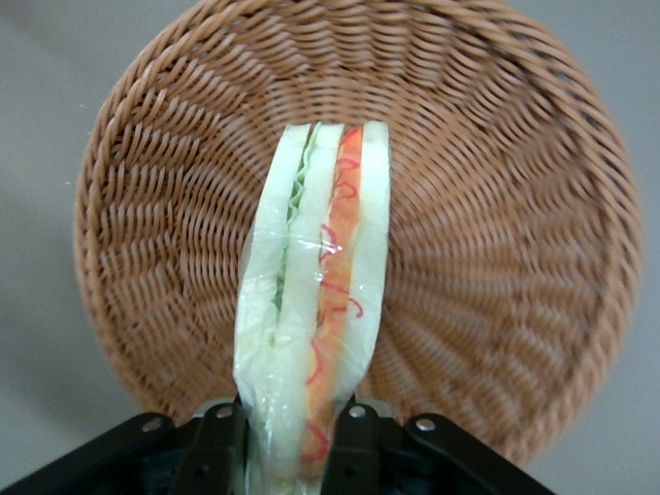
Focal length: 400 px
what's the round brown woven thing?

a wicker basket

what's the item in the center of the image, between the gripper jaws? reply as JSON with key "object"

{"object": "wrapped sandwich"}

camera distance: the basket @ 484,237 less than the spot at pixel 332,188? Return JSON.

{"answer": false}

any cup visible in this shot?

No, no cup

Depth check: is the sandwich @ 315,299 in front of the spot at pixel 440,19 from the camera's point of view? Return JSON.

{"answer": true}

